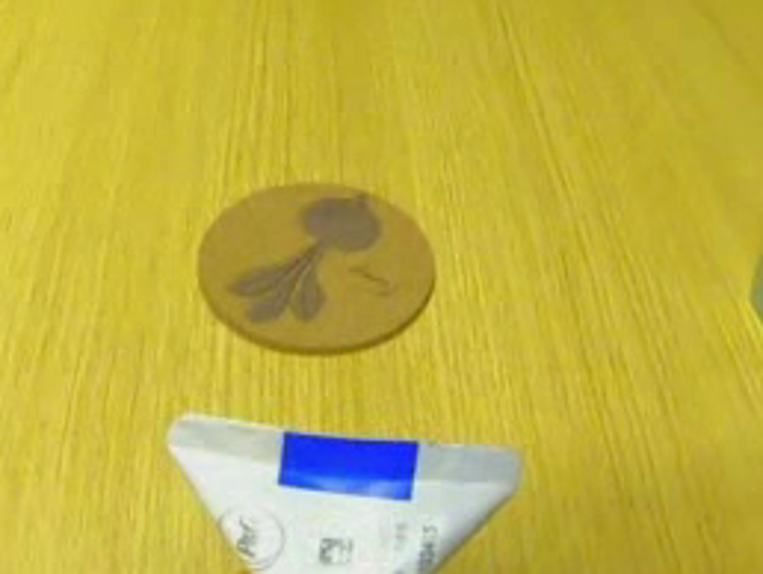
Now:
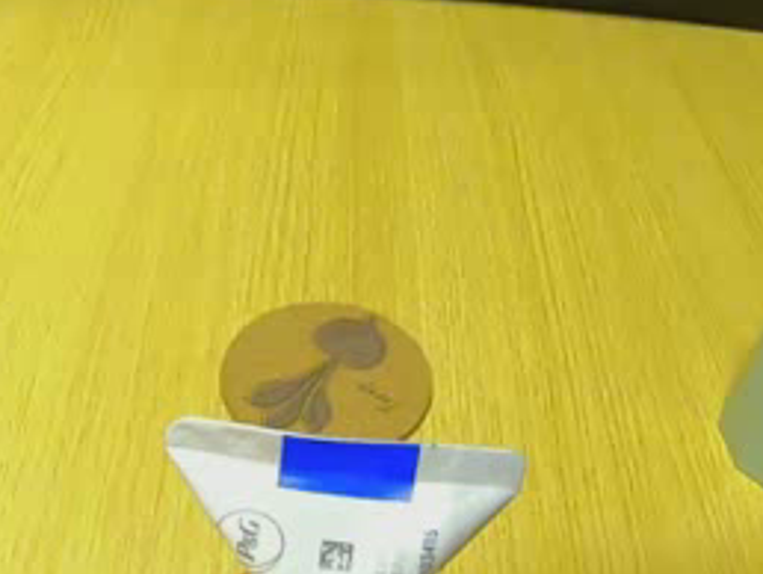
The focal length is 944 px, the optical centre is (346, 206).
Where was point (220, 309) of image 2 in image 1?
[195, 197]
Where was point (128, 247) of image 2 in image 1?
[93, 144]
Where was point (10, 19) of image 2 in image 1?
out of view
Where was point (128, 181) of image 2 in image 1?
[91, 80]
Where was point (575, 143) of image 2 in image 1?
[566, 27]
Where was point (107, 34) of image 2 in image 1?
out of view
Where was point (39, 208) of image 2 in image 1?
out of view
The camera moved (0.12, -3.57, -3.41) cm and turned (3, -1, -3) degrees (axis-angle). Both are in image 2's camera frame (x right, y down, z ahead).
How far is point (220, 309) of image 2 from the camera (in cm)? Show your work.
Match in image 1: (195, 197)
Lens distortion: too large to triangulate
Estimated depth: about 40.0 cm
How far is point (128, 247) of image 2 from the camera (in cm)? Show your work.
Match in image 1: (93, 144)
Lens distortion: too large to triangulate
Estimated depth: about 42.7 cm
